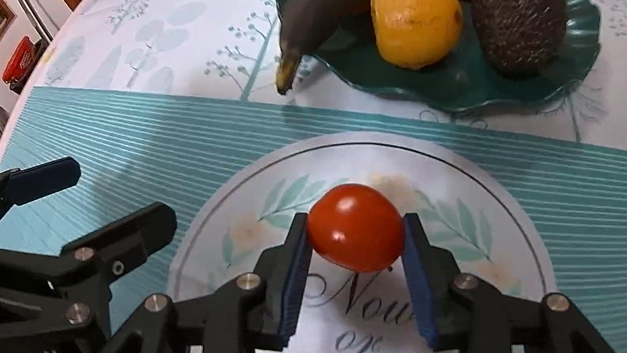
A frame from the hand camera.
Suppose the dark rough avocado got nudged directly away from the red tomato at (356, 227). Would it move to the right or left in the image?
right
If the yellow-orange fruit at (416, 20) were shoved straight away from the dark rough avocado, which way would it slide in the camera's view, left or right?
left
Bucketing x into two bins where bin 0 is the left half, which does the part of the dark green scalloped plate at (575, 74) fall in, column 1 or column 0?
column 1
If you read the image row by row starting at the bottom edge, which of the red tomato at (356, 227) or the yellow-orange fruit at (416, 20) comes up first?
the red tomato
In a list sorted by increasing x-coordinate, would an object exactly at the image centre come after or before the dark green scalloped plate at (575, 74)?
before
